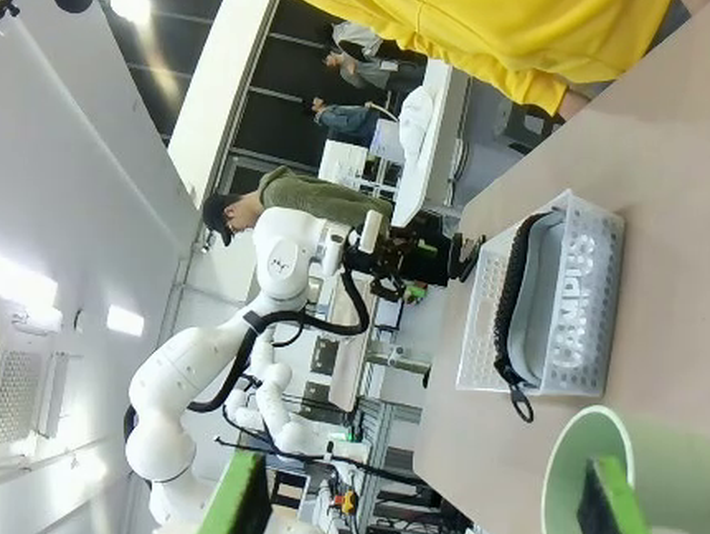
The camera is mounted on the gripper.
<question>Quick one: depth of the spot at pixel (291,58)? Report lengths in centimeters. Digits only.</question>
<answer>610</answer>
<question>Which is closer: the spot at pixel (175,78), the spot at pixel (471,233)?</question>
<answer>spot at pixel (471,233)</answer>
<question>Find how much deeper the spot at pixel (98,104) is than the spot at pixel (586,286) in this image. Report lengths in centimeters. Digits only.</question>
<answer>257</answer>
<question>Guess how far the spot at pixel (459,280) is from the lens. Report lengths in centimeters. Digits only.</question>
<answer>119</answer>
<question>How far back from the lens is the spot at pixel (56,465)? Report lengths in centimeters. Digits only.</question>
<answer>341</answer>
